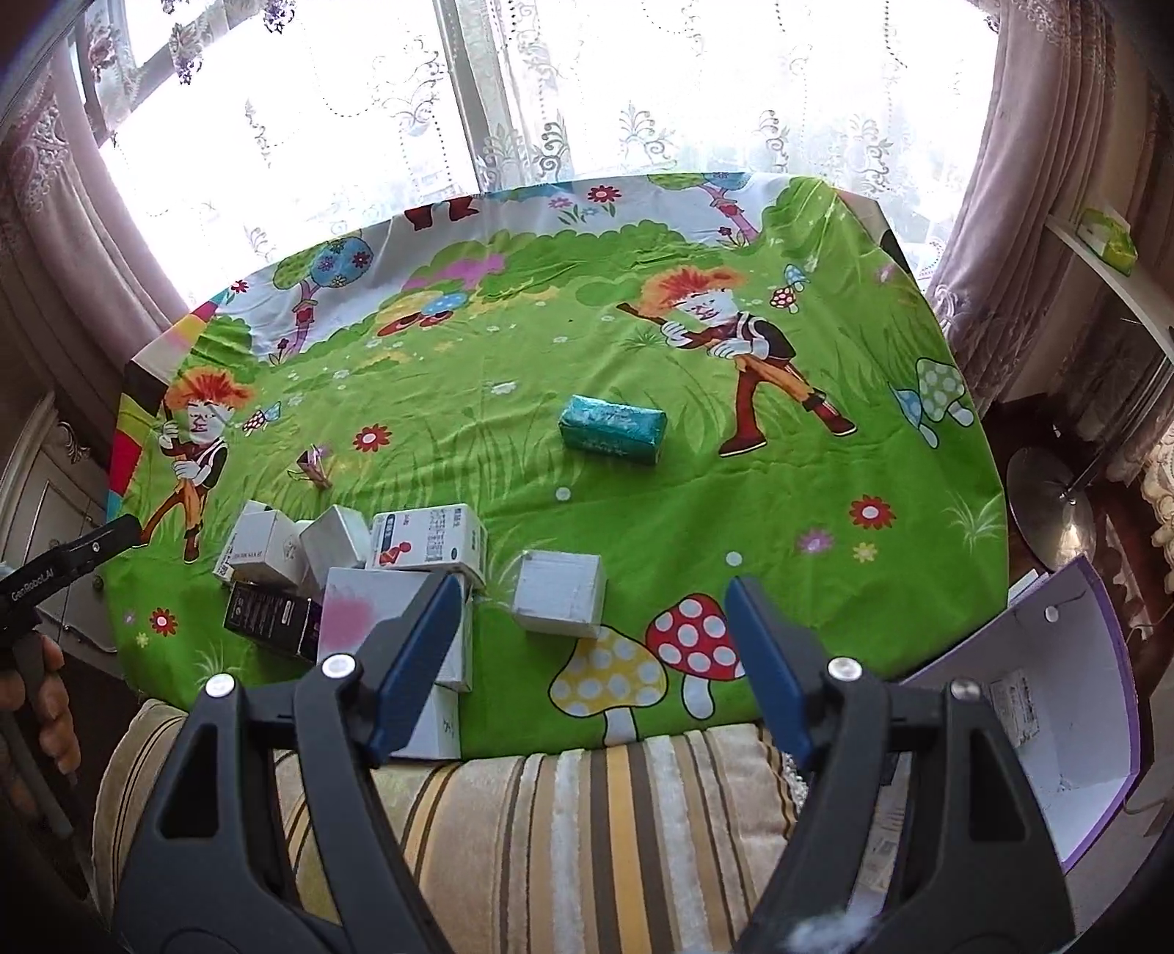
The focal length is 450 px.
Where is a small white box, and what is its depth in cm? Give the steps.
Pixel: (560, 588)
Edge pixels: (516, 587), (603, 598)
Size in the image = sqrt((603 - 516)**2 + (598 - 587)**2) = 88 px
Actual size ~ 4.7 cm
Distance = focal length * actual size / size in the image = 450 * 4.7 / 88 = 24.0 cm
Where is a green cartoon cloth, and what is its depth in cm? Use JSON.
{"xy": [825, 459], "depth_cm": 29.8}
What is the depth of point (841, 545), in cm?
25.7
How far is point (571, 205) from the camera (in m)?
0.537
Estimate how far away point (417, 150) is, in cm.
54.6
